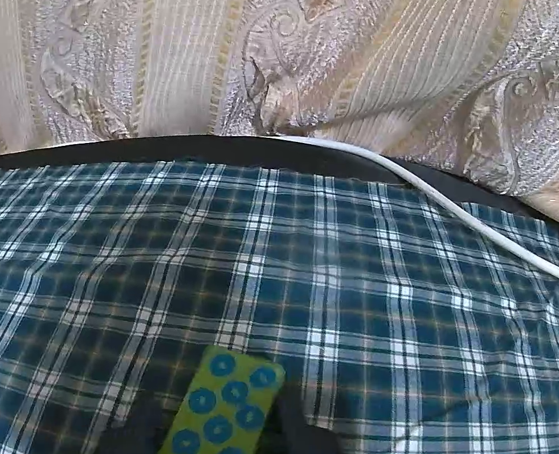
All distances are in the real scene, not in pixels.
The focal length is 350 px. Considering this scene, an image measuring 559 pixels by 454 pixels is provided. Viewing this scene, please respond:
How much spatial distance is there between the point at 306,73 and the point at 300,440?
0.225 meters

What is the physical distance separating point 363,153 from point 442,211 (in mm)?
74

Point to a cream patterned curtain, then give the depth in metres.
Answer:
[219,22], 0.211 metres

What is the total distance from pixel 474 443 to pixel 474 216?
17.1cm

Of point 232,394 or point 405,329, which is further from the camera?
point 405,329

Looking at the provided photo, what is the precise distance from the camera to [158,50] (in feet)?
0.754

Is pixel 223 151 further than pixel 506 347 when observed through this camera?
Yes

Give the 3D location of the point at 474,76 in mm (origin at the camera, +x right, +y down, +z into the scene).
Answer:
(123, -100, 181)

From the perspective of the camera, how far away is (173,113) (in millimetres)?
266

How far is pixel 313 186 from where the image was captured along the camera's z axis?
9.30 inches

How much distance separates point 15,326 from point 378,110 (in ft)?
0.867

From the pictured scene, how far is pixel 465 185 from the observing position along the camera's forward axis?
0.252m

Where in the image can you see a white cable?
(445, 201)

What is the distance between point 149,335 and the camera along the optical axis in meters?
0.137

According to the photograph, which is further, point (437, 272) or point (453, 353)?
point (437, 272)

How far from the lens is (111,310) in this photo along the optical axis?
0.473 feet

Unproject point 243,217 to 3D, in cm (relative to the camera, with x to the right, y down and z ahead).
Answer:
(-2.1, -0.5, 20.4)

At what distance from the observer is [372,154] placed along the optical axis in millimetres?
264

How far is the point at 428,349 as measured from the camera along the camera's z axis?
0.475ft
